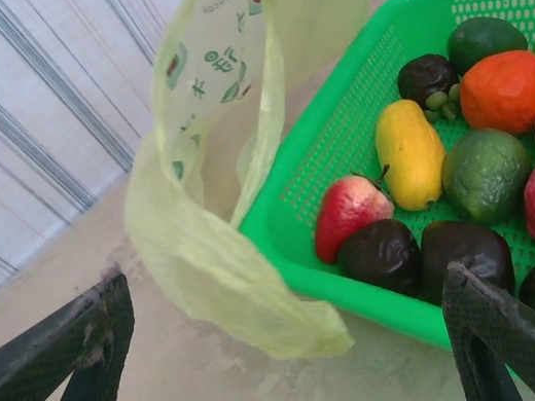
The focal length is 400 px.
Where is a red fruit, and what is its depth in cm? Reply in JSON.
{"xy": [356, 203], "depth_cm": 30.4}
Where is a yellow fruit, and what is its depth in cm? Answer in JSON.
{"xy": [408, 144], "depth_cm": 32.9}
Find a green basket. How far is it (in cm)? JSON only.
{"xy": [328, 144], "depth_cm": 35.0}
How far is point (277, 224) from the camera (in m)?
0.297
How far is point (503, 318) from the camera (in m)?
0.071
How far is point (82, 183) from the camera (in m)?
0.591
